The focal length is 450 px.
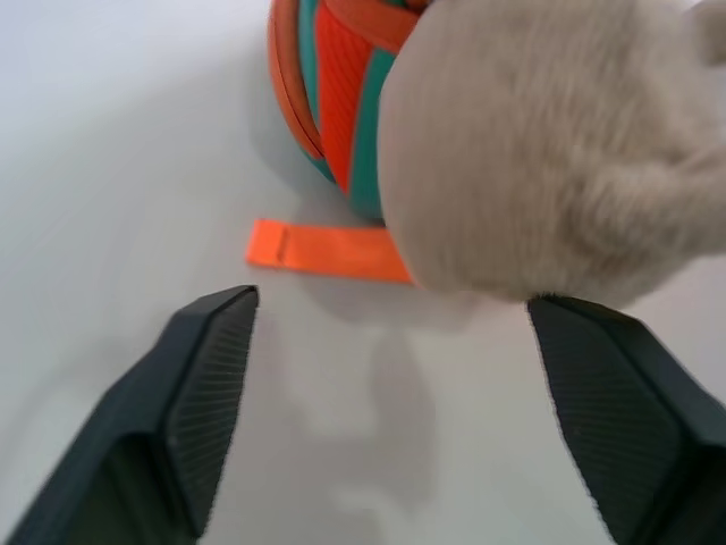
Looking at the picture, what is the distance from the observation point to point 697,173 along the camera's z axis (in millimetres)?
74

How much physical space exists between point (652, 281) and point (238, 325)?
82mm

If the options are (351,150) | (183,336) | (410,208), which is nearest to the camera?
(183,336)

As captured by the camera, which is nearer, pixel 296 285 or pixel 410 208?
pixel 410 208

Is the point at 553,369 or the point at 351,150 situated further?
the point at 351,150

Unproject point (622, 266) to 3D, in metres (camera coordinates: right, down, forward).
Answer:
(0.048, -0.001, 0.083)

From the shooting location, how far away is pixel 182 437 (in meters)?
0.062

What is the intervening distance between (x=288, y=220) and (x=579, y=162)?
163 mm

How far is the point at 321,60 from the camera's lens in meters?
0.142

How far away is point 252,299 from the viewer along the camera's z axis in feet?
0.336

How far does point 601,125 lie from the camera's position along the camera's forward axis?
0.081 meters

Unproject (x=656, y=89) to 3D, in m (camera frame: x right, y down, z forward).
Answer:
(0.053, -0.034, 0.080)

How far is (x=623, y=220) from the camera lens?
7.7cm

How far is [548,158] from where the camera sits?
83 mm

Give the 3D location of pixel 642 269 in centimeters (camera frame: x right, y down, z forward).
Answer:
(5.2, -0.1, 8.2)

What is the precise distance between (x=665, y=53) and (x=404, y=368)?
133 millimetres

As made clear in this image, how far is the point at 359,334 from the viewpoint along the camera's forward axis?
0.619ft

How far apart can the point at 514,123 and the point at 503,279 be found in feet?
0.104

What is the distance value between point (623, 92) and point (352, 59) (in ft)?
0.264

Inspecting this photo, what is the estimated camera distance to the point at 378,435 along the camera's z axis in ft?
0.549

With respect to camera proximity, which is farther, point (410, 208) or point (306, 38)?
point (306, 38)

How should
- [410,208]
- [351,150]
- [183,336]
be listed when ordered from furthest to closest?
[351,150] > [410,208] > [183,336]

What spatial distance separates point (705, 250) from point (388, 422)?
0.123 m
